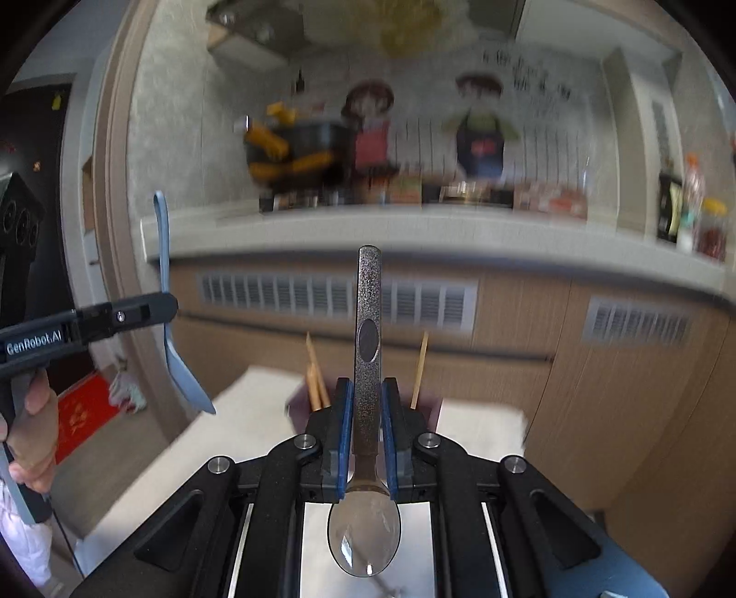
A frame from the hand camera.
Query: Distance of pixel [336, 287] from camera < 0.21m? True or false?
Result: false
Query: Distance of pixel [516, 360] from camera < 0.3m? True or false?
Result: false
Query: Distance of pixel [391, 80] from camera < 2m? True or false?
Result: true
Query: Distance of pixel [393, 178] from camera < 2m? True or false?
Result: true
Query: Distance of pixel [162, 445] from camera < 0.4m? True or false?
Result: false
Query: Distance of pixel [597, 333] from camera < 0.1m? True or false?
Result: false
